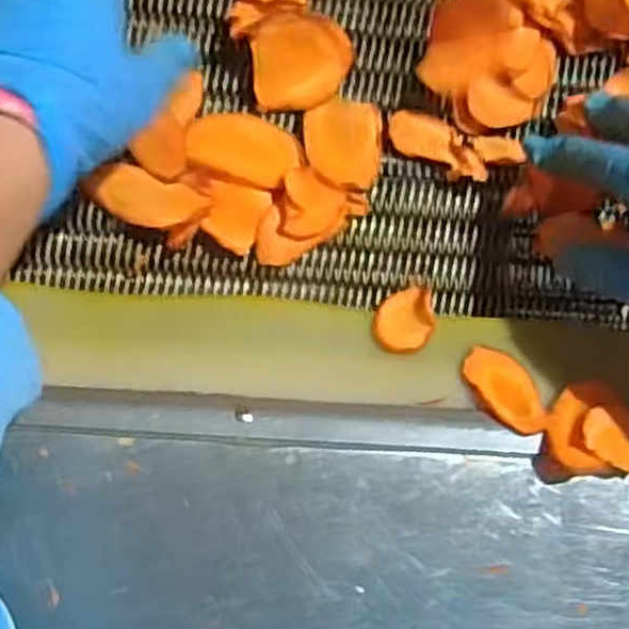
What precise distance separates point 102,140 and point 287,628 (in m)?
0.227

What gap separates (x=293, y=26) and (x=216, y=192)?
8.9 centimetres

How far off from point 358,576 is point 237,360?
0.398 ft

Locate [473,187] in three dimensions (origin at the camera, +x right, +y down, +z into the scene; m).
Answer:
(0.087, -0.065, 0.441)

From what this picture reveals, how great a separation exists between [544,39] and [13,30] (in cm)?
26.3

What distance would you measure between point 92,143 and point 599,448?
254 mm

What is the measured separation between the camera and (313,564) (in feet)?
1.127

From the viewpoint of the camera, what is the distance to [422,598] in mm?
343

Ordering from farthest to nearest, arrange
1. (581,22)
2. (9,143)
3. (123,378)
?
(581,22), (123,378), (9,143)

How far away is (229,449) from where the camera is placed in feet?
1.160

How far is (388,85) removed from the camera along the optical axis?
1.478 feet

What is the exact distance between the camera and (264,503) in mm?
349

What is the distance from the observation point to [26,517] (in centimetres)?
34.0

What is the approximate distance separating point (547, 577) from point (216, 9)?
13.19 inches

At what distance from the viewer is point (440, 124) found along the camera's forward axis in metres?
0.443

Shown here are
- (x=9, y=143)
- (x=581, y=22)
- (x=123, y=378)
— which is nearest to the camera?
(x=9, y=143)

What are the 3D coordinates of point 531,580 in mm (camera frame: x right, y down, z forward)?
(102, 126, 348)

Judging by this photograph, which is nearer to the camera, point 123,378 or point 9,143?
point 9,143

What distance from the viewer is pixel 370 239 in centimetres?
45.0

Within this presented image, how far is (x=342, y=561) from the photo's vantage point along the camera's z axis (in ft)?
1.129

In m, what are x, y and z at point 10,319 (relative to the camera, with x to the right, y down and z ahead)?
(-0.104, 0.004, 0.276)

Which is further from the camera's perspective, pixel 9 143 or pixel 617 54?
pixel 617 54
